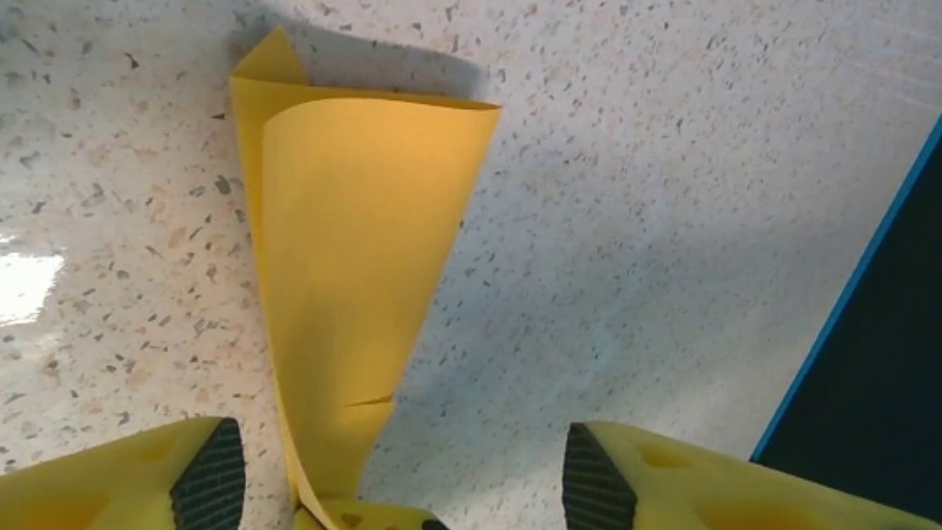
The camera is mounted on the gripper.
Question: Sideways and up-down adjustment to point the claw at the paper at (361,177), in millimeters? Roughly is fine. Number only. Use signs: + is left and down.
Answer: (11, -3)

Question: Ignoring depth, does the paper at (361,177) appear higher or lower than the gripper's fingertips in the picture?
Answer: Higher

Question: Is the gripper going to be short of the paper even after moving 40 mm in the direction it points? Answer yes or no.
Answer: Yes

